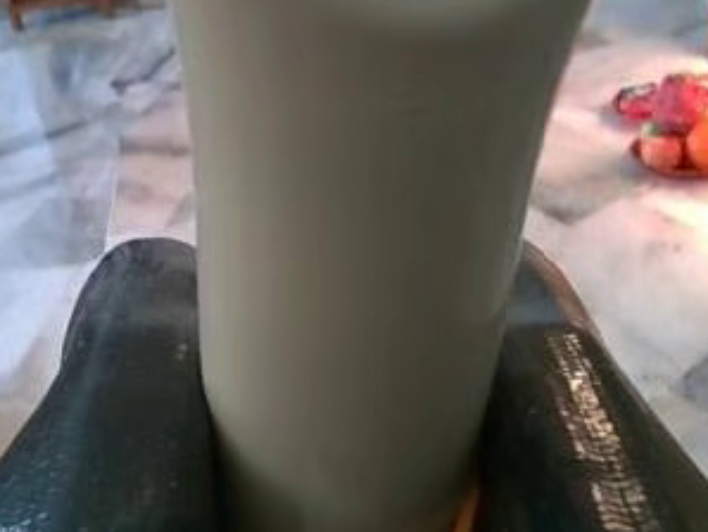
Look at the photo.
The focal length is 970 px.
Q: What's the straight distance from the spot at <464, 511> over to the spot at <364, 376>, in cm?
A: 1.7 cm.
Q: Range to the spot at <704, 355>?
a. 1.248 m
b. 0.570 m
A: a.
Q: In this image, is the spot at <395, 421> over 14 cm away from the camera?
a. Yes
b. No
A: b.
